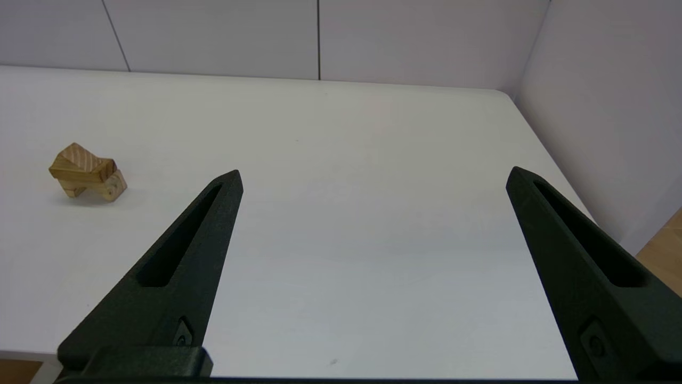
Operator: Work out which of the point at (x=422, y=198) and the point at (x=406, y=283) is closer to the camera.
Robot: The point at (x=406, y=283).
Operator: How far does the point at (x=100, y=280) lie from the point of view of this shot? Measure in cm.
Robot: 31.6 cm.
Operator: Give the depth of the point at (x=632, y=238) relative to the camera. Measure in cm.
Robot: 37.6 cm.
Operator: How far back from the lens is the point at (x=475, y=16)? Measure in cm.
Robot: 57.0 cm.
